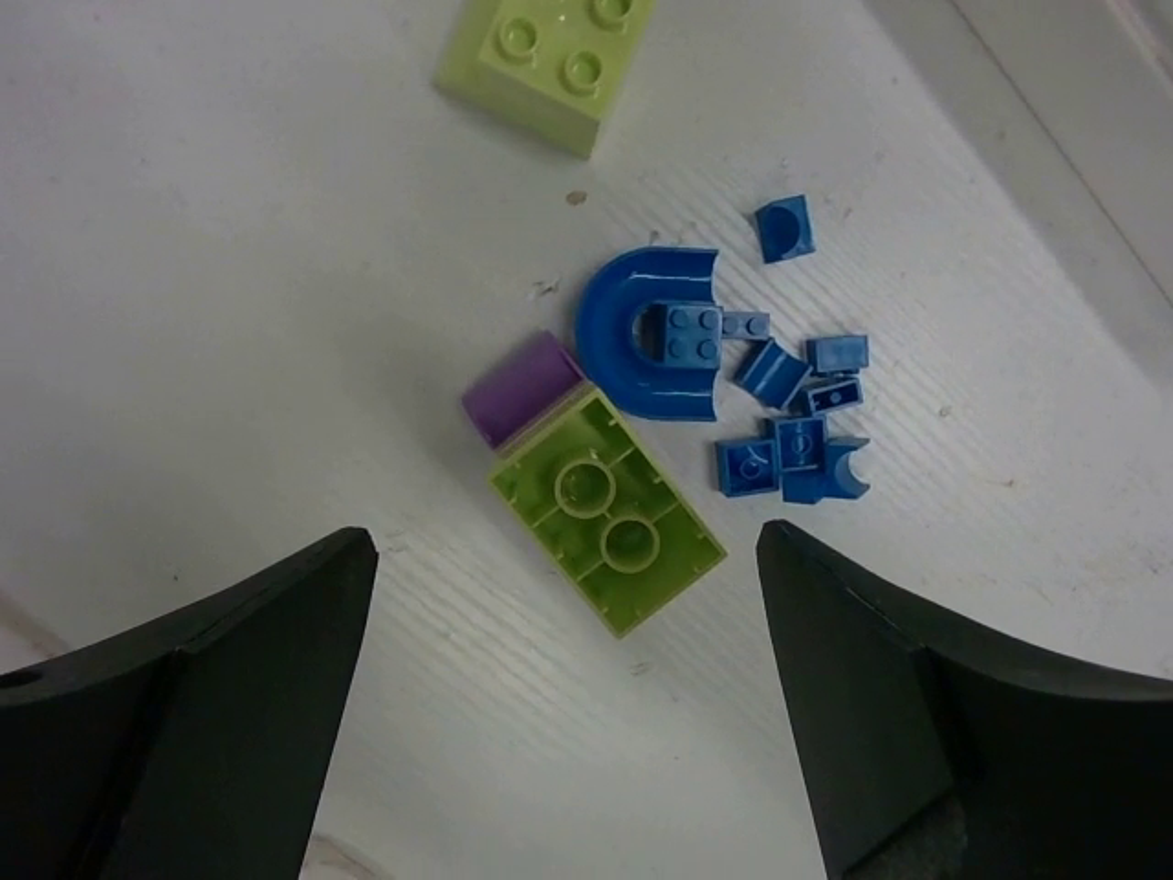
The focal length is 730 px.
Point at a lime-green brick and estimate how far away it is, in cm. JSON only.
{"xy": [539, 63], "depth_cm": 16.3}
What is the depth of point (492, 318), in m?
0.208
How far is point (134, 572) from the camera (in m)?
0.212
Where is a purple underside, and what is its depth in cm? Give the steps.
Position in the image: (536, 376)
Opposite edges: (475, 425), (567, 350)
Size in pixels = sqrt((567 - 475)**2 + (425 - 350)**2) = 119 px
Actual size ~ 3.2 cm
Depth = focal length * actual size / size in pixels = 730 * 3.2 / 119 = 19.6 cm
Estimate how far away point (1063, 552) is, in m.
0.234
